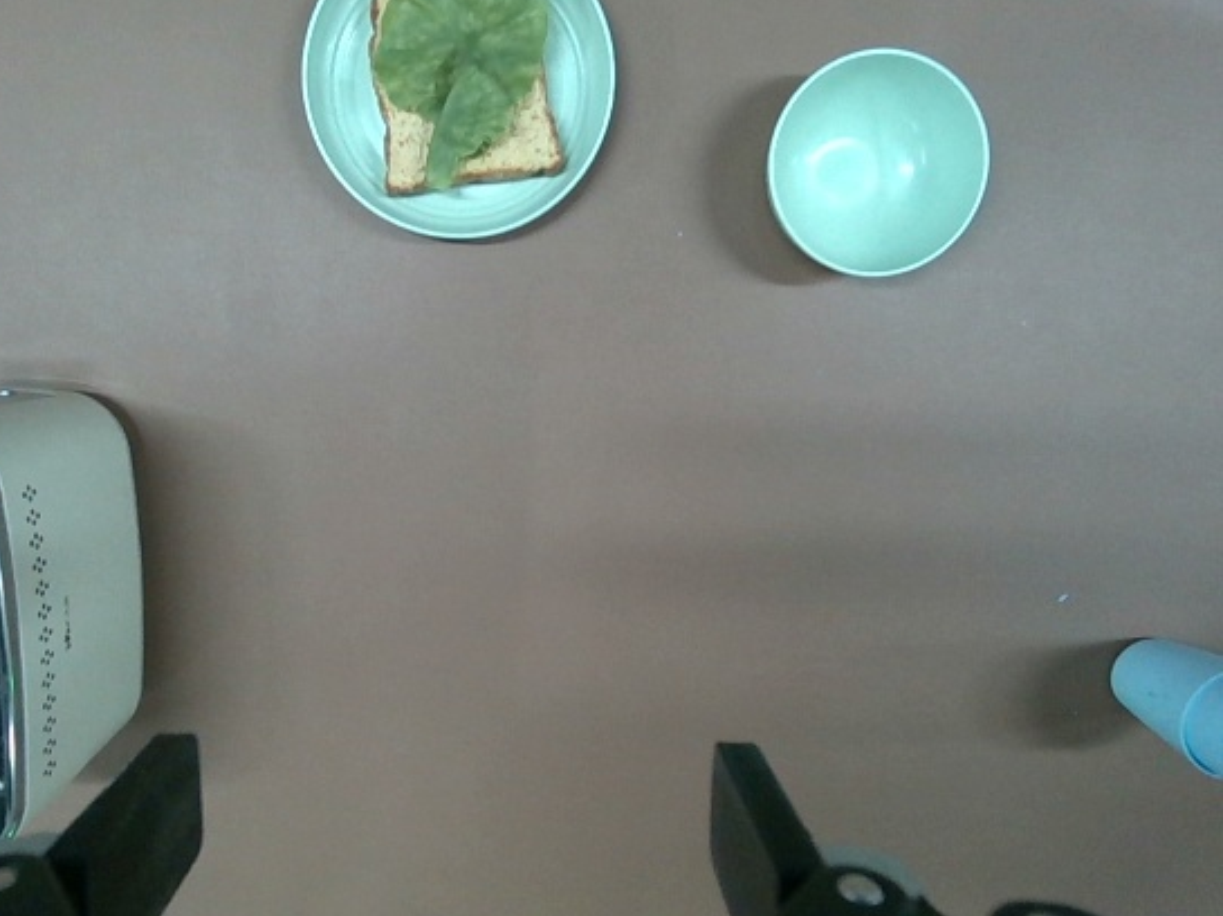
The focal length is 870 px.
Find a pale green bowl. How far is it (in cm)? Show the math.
Pixel: (878, 160)
Edge pixels: (878, 50), (878, 277)
Size in pixels = 277 - 50 = 227 px
Real size ≈ 13.6 cm
Depth = focal length · real size / size in pixels = 870 · 13.6 / 227 = 52.1 cm
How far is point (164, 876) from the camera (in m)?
0.14
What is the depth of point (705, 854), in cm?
65.2
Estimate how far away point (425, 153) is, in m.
0.55
